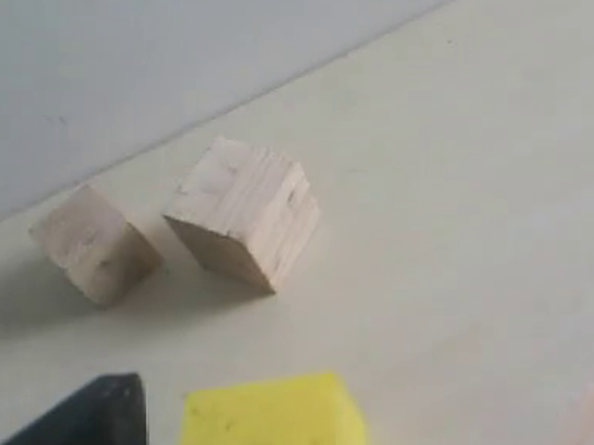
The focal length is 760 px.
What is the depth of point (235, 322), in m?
0.378
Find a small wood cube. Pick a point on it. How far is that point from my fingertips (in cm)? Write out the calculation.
Where the fingertips would meet: at (390, 434), depth ~ 12.0 cm
Small wood cube: at (243, 210), depth ~ 35.6 cm
Ahead = object depth - fingertip depth = 35.6 - 12.0 = 23.6 cm
Right of the fingertips ~ -6.5 cm
Down from the fingertips ~ -4.1 cm
Straight-line distance = sqrt(ahead**2 + right**2 + down**2) = sqrt(23.6**2 + (-6.5)**2 + (-4.1)**2) = 24.8 cm
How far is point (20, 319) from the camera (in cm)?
40.3
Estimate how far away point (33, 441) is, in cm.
9.2
